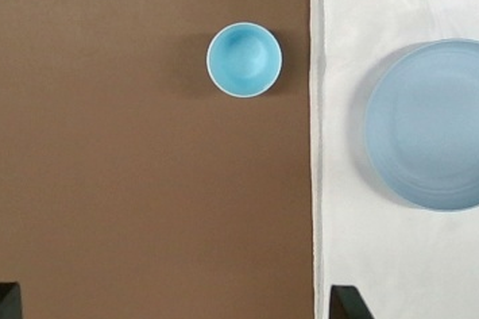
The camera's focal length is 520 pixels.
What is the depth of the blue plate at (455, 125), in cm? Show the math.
Physical size ≈ 19.7 cm
Opposite edges: (444, 39), (444, 210)
Size in the image = 210 - 39 = 171 px
Distance from the camera = focal length * physical size / size in the image = 520 * 19.7 / 171 = 59.9 cm
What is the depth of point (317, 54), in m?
0.610
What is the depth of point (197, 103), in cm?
62.5
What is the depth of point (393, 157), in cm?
61.1
